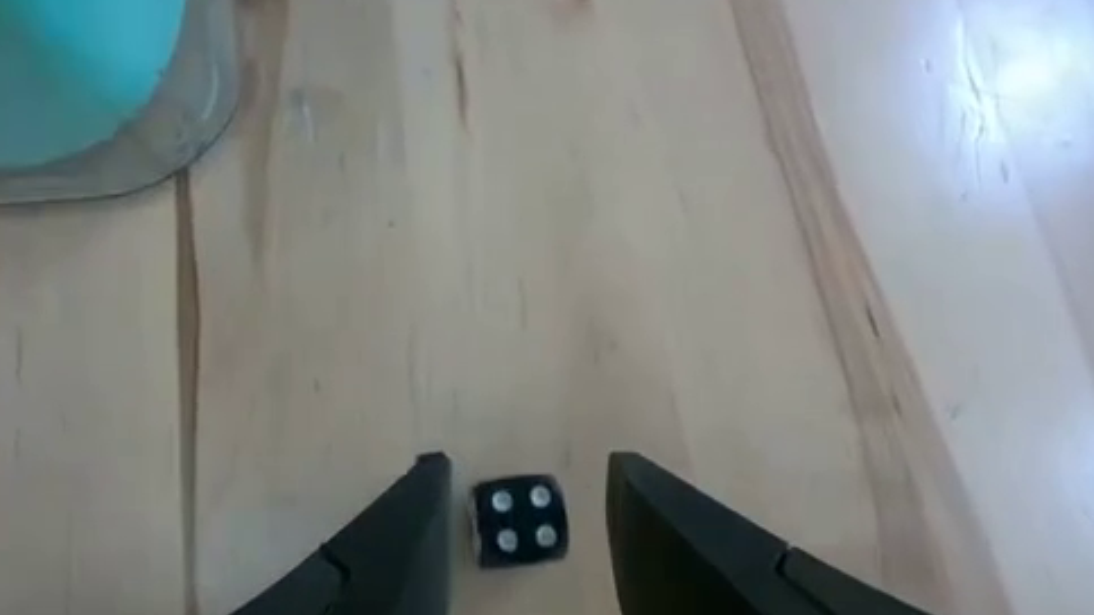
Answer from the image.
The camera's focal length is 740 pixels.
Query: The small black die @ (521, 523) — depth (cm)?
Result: Approximately 11 centimetres.
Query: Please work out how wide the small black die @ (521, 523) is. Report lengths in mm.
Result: Approximately 14 millimetres.
